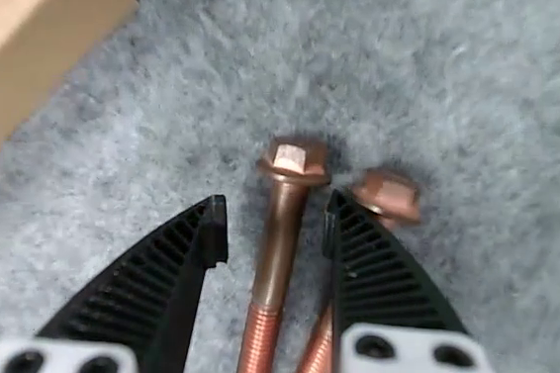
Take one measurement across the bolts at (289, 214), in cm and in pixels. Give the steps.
True span ≈ 6.1 cm
Opposite edges: (276, 344), (297, 137)
Span in pixels = sqrt((297 - 276)^2 + (344 - 137)^2) = 208 px
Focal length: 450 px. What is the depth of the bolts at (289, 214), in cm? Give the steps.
Depth = focal length * true span / span in pixels = 450 * 6.1 / 208 = 13.2 cm
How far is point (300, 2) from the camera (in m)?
0.123
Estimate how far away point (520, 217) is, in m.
0.122
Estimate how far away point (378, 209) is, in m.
0.121
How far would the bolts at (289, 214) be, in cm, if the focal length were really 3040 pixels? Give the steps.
Depth = focal length * true span / span in pixels = 3040 * 6.1 / 208 = 89.2 cm
